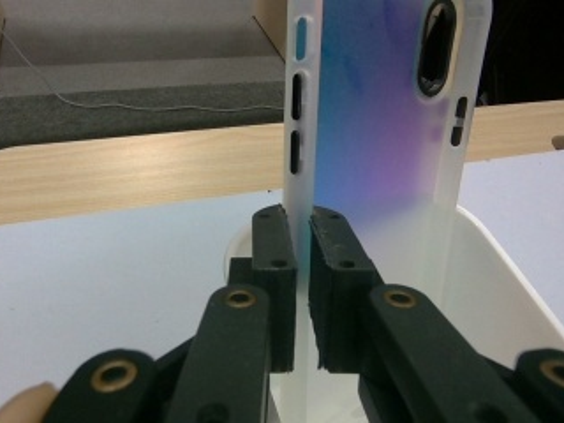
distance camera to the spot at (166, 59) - 161 centimetres
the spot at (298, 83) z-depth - 10 centimetres
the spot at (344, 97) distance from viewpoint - 14 centimetres
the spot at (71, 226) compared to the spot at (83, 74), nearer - the spot at (71, 226)
